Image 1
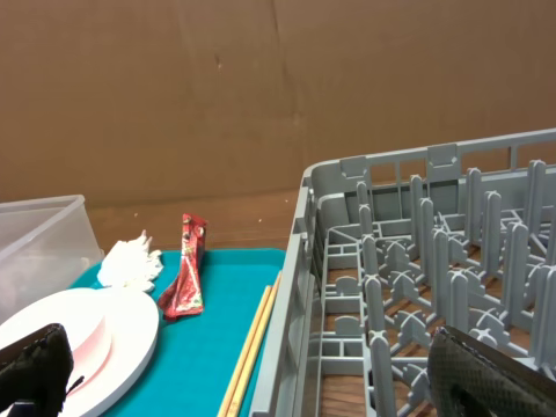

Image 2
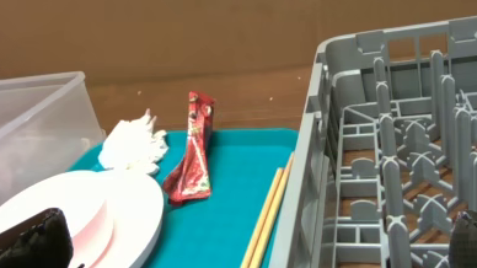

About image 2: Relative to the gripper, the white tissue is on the left.
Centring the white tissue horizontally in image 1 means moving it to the right.
